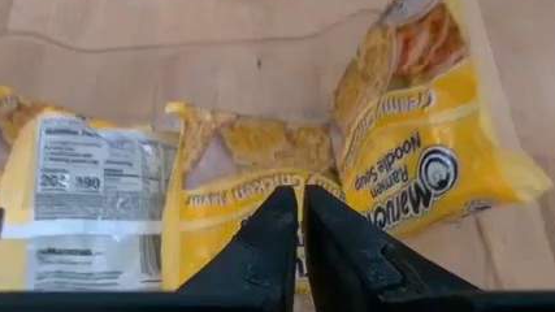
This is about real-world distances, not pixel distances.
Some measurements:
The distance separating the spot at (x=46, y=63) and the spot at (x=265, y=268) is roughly 332 millimetres.
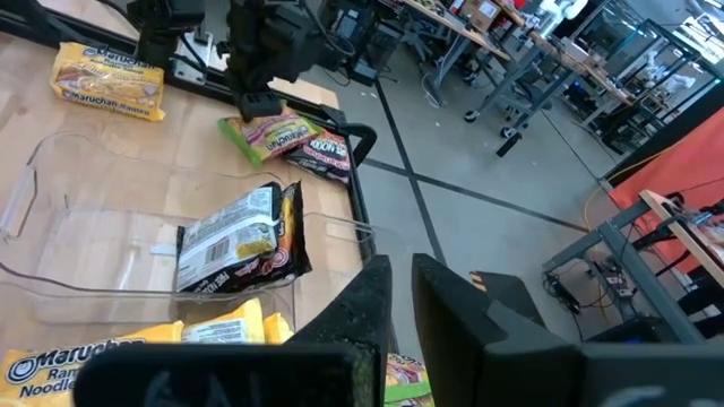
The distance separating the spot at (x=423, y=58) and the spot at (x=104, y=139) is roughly 3938 millimetres.
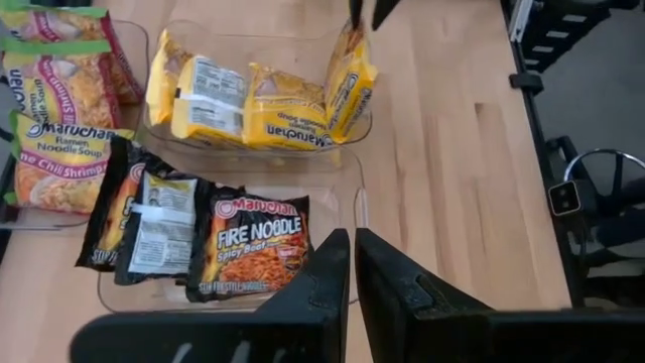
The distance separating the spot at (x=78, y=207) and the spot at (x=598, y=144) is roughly 1937 millimetres.
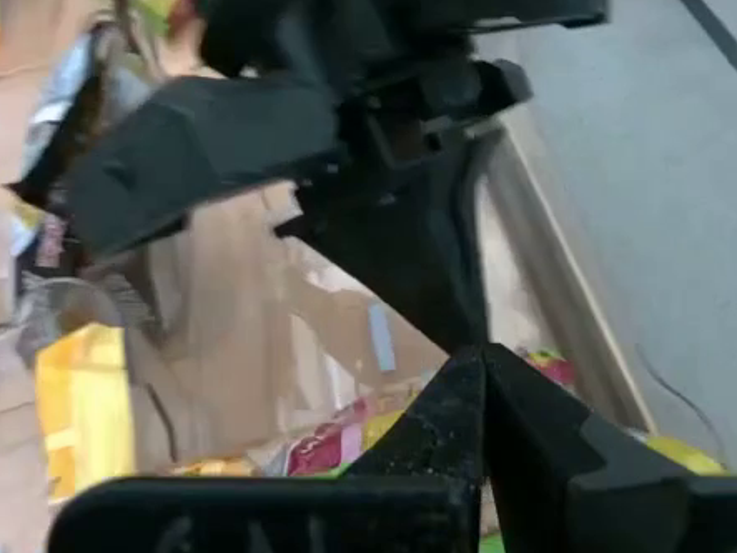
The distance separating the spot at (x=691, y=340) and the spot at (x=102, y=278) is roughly 1199 millimetres.
